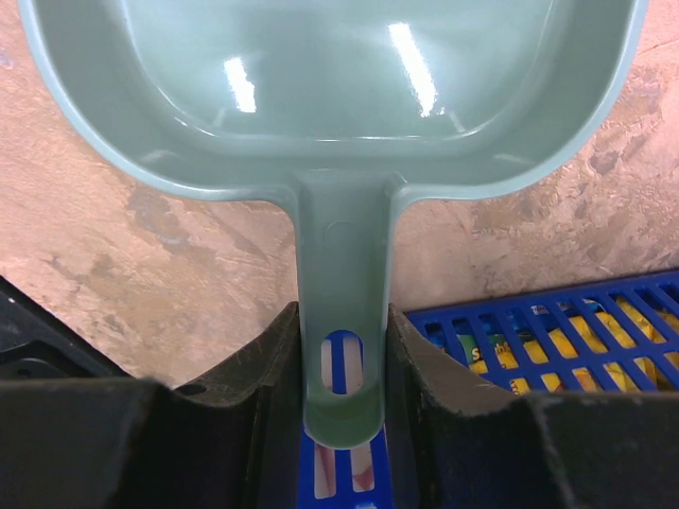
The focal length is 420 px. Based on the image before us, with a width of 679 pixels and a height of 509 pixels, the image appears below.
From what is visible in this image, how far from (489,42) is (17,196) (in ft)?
0.587

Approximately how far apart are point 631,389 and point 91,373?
0.286 metres

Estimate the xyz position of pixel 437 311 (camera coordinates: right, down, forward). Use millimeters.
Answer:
(51, 29, 237)

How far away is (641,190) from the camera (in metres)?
0.203

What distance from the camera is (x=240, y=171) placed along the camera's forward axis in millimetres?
113

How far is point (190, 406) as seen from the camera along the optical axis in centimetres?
4.1

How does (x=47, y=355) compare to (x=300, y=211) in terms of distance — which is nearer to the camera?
(x=300, y=211)

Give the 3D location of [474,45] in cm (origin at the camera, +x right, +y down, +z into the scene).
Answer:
(3.7, -6.3, 12.1)

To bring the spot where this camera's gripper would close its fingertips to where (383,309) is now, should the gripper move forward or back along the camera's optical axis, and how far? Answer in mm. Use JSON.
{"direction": "back", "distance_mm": 28}

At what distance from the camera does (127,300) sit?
208mm

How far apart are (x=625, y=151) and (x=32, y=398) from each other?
222 mm

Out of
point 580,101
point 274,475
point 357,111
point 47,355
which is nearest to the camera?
point 274,475

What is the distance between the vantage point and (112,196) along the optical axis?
16.7 centimetres

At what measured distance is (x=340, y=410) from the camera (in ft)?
0.433

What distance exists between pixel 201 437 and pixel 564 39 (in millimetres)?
131

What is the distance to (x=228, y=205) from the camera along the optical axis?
177mm

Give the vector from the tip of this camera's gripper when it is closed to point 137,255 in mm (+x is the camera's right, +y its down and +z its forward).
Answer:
(-94, -21, 40)

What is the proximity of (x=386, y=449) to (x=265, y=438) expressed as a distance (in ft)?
0.401

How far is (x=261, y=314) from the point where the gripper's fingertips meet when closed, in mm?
93

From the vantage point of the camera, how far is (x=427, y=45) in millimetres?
121

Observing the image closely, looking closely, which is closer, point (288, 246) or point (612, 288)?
point (288, 246)

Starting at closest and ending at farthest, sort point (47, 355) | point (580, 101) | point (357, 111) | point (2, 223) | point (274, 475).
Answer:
point (274, 475) < point (580, 101) < point (357, 111) < point (2, 223) < point (47, 355)

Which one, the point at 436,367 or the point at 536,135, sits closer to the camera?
the point at 436,367

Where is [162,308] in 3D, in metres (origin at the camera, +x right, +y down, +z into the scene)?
(-0.096, 0.024, 0.215)

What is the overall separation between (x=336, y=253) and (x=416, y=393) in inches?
2.00

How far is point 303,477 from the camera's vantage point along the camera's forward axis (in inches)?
6.72

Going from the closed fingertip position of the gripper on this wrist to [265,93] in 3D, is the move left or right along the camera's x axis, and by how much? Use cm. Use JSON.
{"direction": "left", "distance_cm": 2.3}
